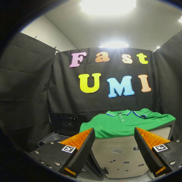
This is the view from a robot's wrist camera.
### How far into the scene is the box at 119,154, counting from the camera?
~10.4 inches

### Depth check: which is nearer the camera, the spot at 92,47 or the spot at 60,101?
The spot at 60,101

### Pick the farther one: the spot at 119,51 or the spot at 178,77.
The spot at 119,51

